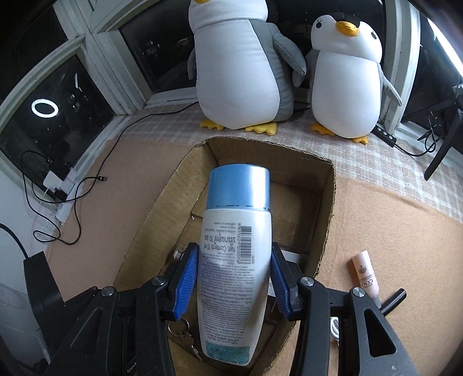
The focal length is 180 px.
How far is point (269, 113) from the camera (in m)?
0.261
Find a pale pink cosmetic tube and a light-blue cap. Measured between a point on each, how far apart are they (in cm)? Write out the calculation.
Pale pink cosmetic tube: at (365, 275), depth: about 13.7 cm
Light-blue cap: at (238, 188), depth: about 10.5 cm
Difference across the image: about 16.1 cm
Depth difference = 13.7 - 10.5 = 3.2 cm
Distance = sqrt(difference across the image^2 + depth difference^2) = sqrt(16.1^2 + 3.2^2) = 16.4 cm
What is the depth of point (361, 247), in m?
0.167
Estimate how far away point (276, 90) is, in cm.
22.9
